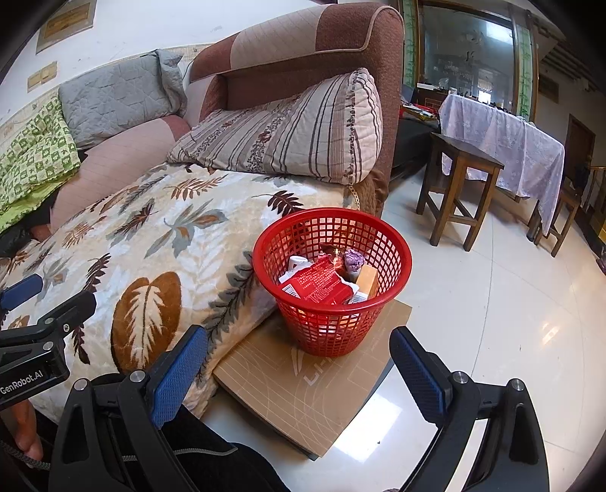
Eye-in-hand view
what depth is the red basket near (x=331, y=281) at
1. 64.5 centimeters
2. 16.2 centimeters
3. 32.3 centimeters
Answer:
3. 32.3 centimeters
What's the depth to the spot at (x=399, y=318)?
1. 41.8 centimeters
2. 28.0 centimeters
Answer:
1. 41.8 centimeters
What distance separates the spot at (x=321, y=250) from the camera?
1. 63.2 centimeters
2. 40.8 centimeters
3. 26.3 centimeters
Answer:
2. 40.8 centimeters
Which of the two, the spot at (x=172, y=273) or the spot at (x=297, y=83), is further from the camera?
1. the spot at (x=297, y=83)
2. the spot at (x=172, y=273)
Answer:
1. the spot at (x=297, y=83)
How far does the camera sit from the spot at (x=271, y=97)?
1. 223.5 centimeters
2. 404.4 centimeters
3. 68.2 centimeters
4. 123.5 centimeters
Answer:
3. 68.2 centimeters
How far does the red basket near (x=331, y=281) sit from the spot at (x=424, y=291)?
1. 63.9 centimeters
2. 119.1 centimeters
Answer:
1. 63.9 centimeters
Where along the depth axis is the spot at (x=424, y=291), counting from the camera?
1. 36.4 centimeters
2. 78.7 centimeters
Answer:
2. 78.7 centimeters
